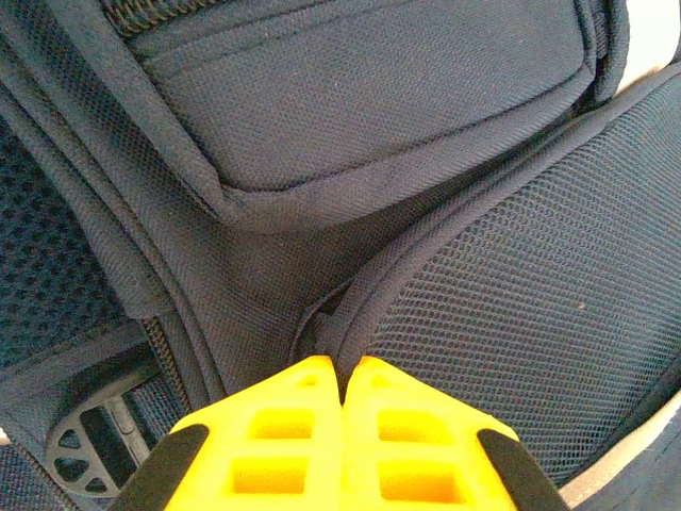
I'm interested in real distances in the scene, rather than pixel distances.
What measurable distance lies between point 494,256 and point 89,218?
98 mm

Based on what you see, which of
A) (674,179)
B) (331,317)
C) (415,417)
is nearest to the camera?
(415,417)

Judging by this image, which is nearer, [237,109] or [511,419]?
[237,109]

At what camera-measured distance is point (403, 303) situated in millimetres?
98

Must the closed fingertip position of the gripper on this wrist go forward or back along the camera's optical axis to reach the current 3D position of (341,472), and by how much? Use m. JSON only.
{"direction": "back", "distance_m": 0.039}

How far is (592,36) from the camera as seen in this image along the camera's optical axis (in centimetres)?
11.6

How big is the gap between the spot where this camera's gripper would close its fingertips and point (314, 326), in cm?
1.8

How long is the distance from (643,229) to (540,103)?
0.214 ft

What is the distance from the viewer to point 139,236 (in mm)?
89

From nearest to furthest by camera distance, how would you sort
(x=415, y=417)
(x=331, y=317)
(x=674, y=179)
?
(x=415, y=417) → (x=331, y=317) → (x=674, y=179)

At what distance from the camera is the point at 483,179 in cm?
11.2

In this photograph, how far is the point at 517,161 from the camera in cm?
11.6

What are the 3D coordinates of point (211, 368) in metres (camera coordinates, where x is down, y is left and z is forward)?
(0.028, 0.031, 0.101)

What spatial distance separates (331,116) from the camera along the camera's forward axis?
3.44 inches

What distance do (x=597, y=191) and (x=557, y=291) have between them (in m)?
0.034

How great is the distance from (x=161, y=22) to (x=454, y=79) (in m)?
0.063

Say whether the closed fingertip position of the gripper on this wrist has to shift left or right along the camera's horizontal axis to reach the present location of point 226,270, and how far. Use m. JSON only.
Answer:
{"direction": "left", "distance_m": 0.027}

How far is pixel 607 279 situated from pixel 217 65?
0.436ft

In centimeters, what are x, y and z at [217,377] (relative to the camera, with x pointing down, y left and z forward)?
(3.0, 3.0, 10.2)

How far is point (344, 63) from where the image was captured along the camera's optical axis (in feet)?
0.283

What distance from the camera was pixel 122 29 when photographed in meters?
0.073

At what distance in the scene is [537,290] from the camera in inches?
4.72

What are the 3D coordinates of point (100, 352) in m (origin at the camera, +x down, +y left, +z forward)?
(0.025, 0.060, 0.104)

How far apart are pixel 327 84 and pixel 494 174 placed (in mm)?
54

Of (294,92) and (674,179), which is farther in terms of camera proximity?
(674,179)

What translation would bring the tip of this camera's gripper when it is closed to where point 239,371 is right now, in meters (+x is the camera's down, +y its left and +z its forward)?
(-0.001, 0.025, 0.007)
